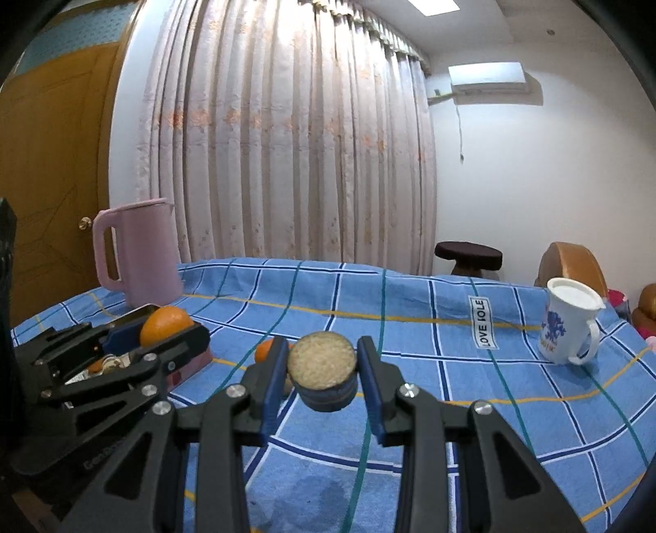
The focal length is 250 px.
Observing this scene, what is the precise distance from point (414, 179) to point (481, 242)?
915 millimetres

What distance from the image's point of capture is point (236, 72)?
873mm

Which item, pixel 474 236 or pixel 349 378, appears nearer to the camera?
pixel 349 378

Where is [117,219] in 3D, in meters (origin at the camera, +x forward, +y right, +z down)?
(0.354, -0.391, -0.117)

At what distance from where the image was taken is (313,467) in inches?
5.89

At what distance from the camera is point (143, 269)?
40.3 cm

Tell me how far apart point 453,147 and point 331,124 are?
1523 mm

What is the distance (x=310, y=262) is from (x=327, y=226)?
1.052 metres

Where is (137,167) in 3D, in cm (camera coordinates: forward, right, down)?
(73.9, -74.2, -45.8)

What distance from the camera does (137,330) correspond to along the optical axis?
5.07 inches

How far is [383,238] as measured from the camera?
1.924 m

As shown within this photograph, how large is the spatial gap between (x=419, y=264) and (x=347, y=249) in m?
1.091

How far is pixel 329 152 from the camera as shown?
1338 millimetres

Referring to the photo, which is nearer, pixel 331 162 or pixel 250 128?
pixel 250 128

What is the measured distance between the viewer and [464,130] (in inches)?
73.30

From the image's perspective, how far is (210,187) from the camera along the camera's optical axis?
39.94 inches

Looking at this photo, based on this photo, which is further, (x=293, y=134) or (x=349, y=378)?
(x=293, y=134)

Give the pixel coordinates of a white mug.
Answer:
(572, 326)
